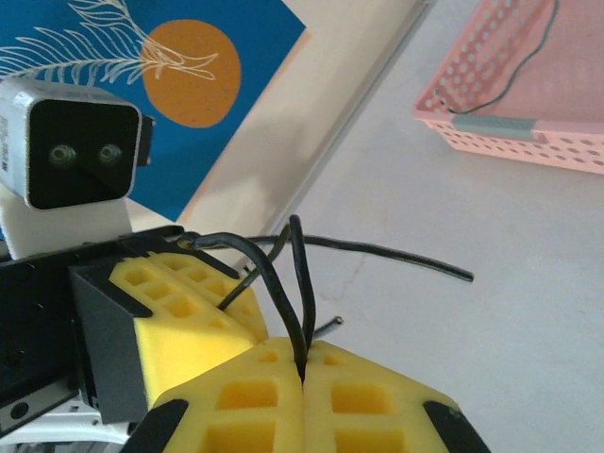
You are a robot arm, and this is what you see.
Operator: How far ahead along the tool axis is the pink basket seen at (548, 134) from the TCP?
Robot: 0.215m
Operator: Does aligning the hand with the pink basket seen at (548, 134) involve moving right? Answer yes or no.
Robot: Yes
